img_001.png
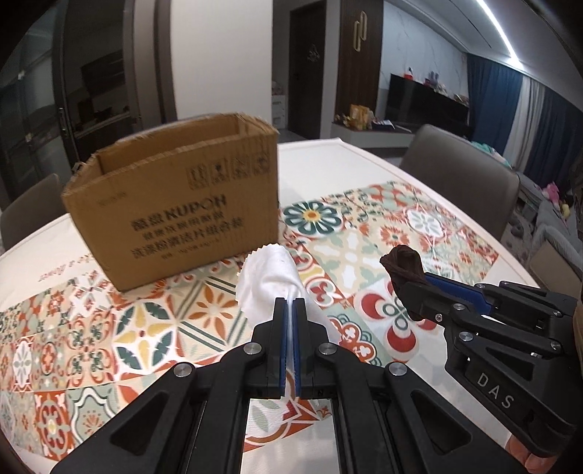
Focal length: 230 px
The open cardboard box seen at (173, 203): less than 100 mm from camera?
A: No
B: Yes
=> A
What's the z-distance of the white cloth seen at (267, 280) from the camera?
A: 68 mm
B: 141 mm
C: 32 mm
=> B
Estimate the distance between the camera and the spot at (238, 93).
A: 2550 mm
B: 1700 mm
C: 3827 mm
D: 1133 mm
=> D
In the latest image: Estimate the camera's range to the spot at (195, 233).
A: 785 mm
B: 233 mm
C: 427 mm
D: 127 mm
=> B
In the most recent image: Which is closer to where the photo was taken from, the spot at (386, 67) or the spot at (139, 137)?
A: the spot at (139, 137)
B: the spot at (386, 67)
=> A
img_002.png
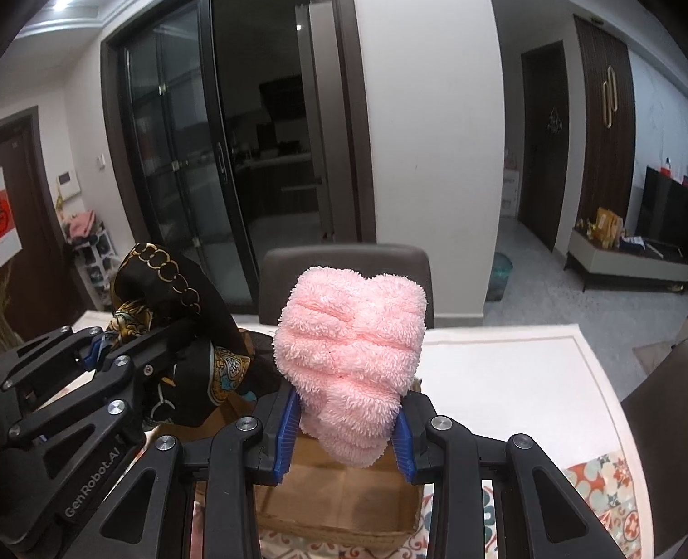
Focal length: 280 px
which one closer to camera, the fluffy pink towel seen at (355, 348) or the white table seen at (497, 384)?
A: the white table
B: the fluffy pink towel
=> B
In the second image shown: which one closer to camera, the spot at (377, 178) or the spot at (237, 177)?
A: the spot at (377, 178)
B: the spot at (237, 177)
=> A
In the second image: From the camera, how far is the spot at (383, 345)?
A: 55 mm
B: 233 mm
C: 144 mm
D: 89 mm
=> D
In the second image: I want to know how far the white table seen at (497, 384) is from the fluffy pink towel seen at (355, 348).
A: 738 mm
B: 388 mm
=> B
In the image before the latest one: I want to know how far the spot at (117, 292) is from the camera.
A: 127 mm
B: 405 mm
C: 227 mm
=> C
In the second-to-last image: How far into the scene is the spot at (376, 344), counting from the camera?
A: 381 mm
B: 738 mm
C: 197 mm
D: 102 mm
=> C
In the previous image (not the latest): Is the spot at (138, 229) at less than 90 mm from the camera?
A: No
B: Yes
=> A
